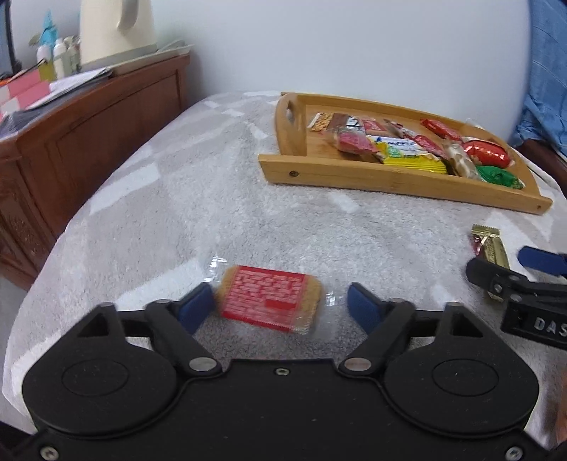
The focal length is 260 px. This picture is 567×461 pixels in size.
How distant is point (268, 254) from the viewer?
0.184 meters

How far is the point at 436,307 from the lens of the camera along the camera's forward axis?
15.2 cm

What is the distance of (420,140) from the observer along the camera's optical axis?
0.917 ft

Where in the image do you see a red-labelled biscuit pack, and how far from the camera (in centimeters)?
(271, 303), 14.4 centimeters

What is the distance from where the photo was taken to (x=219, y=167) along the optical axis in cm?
26.7

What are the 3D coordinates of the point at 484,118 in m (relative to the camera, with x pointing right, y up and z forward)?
(0.600, 0.313, 0.563)

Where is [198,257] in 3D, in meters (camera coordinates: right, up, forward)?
(-0.060, -0.024, 0.183)

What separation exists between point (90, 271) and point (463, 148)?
1.418ft

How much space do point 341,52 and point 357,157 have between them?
0.442 m

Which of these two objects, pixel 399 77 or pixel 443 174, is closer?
pixel 443 174

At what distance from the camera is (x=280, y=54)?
1.816 ft

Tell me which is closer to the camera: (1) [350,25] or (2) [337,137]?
(2) [337,137]

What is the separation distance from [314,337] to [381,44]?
0.659m

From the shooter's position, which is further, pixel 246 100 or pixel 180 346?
pixel 246 100

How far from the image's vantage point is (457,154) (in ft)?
0.844

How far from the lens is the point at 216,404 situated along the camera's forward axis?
0.047m

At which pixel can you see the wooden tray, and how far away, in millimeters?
(390,179), 221 millimeters

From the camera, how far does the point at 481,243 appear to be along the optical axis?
179 mm

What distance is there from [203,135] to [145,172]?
0.337ft
